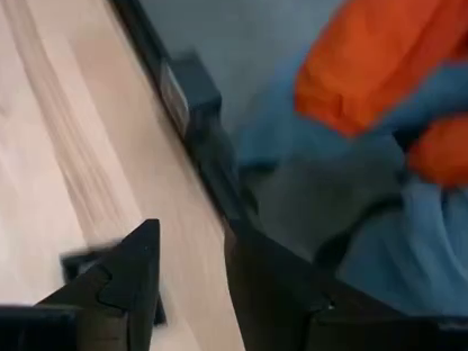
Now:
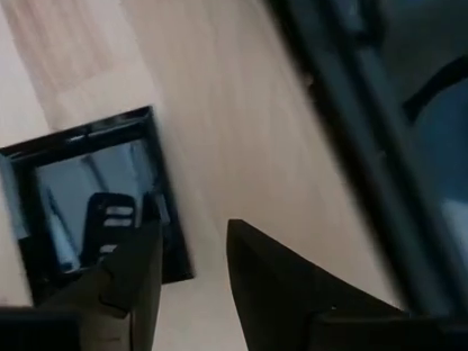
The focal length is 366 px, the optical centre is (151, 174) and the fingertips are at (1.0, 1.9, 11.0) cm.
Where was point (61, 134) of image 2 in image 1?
[92, 247]
